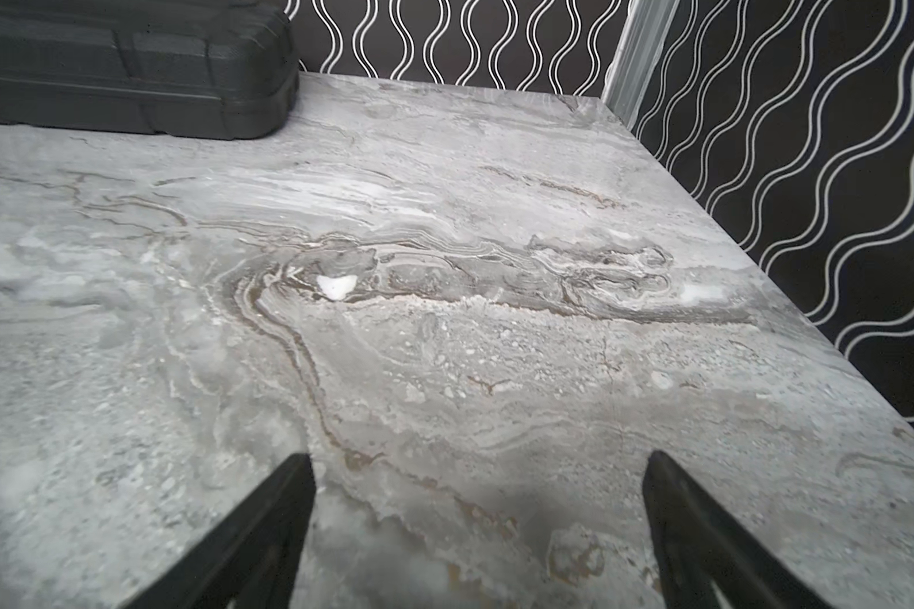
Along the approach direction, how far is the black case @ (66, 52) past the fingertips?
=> 207 millimetres.
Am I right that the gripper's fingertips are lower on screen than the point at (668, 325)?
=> Yes.
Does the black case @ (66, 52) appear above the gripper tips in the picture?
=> Yes.
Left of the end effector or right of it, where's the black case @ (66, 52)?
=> Left.
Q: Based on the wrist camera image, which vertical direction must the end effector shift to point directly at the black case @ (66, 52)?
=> Up.
